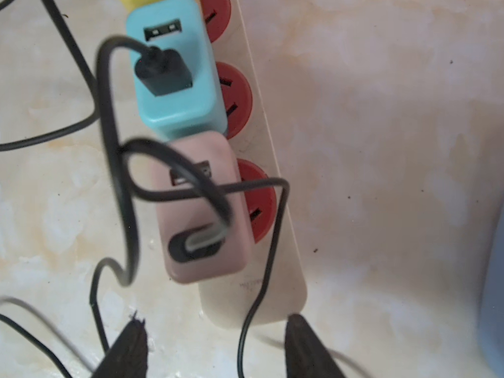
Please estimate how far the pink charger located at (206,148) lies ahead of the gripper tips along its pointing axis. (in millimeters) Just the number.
30
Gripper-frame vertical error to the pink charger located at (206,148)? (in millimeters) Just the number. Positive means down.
-42
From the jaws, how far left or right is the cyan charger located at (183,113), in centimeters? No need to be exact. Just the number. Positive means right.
-1
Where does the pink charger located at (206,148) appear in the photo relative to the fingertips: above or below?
above
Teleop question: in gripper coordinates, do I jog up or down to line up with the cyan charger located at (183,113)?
up
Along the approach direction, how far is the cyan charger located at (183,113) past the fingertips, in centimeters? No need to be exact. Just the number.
4
